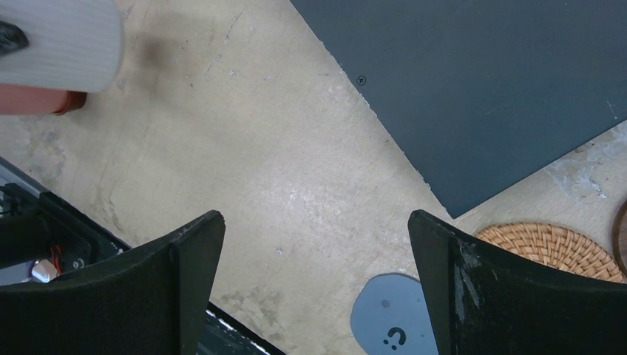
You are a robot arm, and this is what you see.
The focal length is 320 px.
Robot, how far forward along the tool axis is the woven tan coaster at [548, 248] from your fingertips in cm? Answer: 1.3 centimetres
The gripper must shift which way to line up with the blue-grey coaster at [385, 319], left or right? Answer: right
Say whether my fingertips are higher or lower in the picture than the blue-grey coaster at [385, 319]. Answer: higher
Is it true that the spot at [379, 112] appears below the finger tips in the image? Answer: no
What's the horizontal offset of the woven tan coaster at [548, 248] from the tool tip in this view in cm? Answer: right 14.8 centimetres
